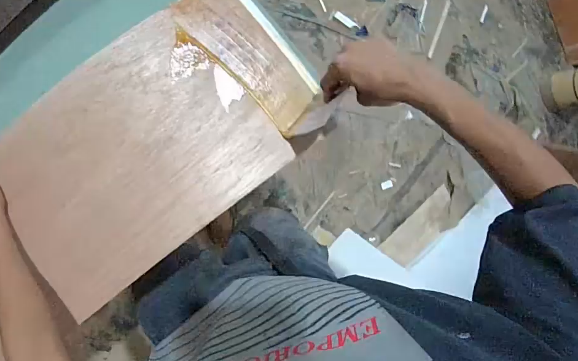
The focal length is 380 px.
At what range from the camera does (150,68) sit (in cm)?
48.9

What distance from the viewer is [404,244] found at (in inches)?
64.35

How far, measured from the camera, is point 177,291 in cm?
68.4

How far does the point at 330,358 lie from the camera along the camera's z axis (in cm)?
26.0

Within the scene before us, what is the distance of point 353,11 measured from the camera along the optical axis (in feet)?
4.950

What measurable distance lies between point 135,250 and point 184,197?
98 millimetres

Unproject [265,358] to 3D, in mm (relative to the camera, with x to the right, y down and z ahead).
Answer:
(-17, 146, 286)

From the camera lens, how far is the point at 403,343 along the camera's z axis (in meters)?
0.242

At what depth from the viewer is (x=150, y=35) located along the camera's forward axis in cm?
49.1

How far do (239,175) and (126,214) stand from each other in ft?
0.537

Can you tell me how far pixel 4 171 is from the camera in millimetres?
448

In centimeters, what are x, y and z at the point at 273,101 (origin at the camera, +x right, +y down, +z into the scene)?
(-2.0, -11.4, 53.3)

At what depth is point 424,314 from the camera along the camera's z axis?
26.5 centimetres

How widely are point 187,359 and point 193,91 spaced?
0.349 metres

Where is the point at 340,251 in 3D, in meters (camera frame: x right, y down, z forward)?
(0.184, 0.246, 1.305)
